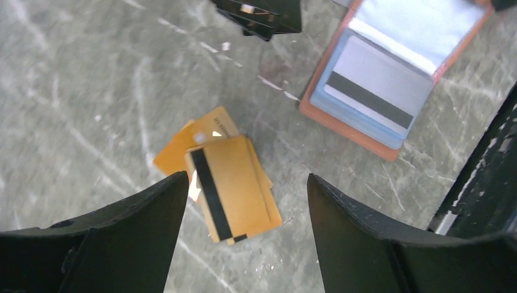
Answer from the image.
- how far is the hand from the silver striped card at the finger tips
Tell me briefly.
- 0.155 meters away.
